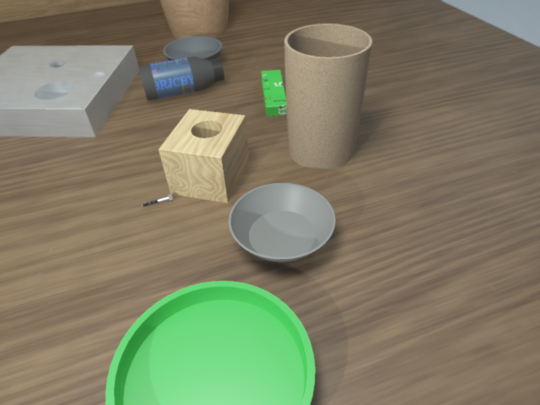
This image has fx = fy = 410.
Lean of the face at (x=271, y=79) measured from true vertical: 90 degrees
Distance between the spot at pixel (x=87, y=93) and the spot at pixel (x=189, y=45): 8.3 inches
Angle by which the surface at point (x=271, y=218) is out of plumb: 90 degrees
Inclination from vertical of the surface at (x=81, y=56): 90 degrees
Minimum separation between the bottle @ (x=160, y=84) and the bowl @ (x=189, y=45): 0.4 inches
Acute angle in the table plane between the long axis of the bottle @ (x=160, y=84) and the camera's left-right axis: 19 degrees
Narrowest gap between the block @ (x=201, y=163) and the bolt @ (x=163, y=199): 0.2 inches
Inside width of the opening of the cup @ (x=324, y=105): 2.9 inches
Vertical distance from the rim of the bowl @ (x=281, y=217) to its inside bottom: 0.8 inches
